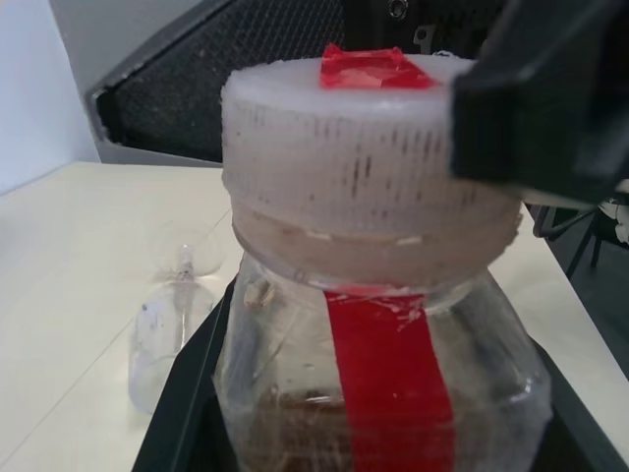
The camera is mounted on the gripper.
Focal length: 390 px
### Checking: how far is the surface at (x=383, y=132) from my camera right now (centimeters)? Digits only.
5.5

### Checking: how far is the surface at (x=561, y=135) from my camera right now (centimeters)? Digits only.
5.2

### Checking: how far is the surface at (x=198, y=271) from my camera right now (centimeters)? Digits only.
39.8

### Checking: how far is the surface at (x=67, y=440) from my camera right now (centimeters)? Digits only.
25.8

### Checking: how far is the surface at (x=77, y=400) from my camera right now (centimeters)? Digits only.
28.5

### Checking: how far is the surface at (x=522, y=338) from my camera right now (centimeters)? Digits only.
6.9

